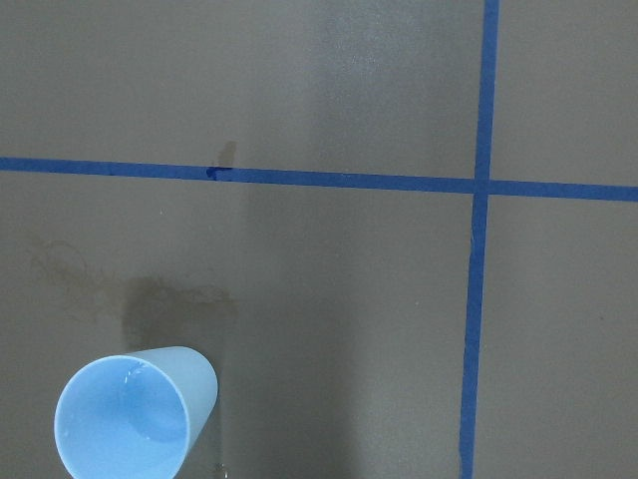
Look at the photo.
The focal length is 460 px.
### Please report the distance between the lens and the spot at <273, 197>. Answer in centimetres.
It's about 32.5 centimetres away.

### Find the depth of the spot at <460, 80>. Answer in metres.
Looks like 0.315 metres.

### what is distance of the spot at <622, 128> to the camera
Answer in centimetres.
30.5 centimetres.

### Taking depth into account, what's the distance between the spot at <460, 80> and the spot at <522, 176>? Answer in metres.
About 0.078 metres apart.

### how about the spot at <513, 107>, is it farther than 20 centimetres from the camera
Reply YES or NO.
YES

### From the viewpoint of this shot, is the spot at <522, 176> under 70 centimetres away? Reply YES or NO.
YES

